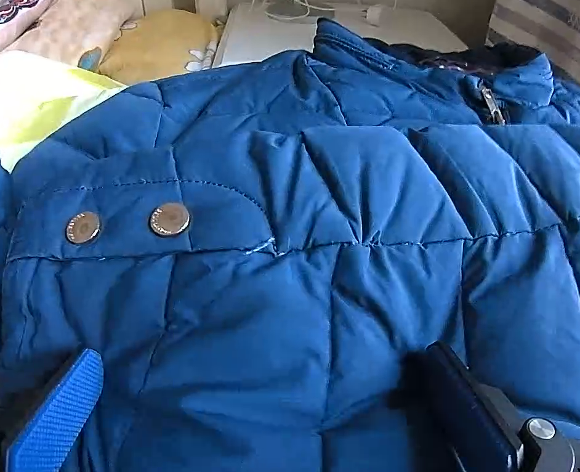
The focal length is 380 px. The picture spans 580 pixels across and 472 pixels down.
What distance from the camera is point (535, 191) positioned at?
0.14 meters

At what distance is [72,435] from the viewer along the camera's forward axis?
7.8cm

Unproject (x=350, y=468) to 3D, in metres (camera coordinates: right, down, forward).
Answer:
(0.017, 0.062, 0.088)

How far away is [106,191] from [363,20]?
76.0 centimetres

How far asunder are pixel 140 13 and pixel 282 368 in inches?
36.86

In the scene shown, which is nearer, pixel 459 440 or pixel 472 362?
pixel 459 440

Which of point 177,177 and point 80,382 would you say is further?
point 177,177

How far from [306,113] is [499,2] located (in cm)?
73.8

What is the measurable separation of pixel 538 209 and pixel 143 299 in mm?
149

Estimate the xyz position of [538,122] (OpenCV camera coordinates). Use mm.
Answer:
(154, -70, 190)

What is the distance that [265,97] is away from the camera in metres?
0.20

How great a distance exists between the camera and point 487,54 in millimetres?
260

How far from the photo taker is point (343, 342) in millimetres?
102

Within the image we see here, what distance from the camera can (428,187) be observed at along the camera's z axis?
13.2cm

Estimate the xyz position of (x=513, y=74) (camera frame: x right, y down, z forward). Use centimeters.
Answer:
(15.4, -10.9, 20.9)

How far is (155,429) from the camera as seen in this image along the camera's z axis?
9.1 cm

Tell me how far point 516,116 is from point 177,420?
0.762ft

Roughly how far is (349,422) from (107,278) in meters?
0.09

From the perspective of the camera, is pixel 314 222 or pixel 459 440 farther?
pixel 314 222

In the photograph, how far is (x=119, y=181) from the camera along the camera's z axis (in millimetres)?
133

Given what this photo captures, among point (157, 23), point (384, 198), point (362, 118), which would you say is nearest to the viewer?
point (384, 198)

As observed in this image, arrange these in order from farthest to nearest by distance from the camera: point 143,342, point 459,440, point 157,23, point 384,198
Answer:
point 157,23
point 384,198
point 143,342
point 459,440

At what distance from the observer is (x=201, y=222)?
0.387 feet
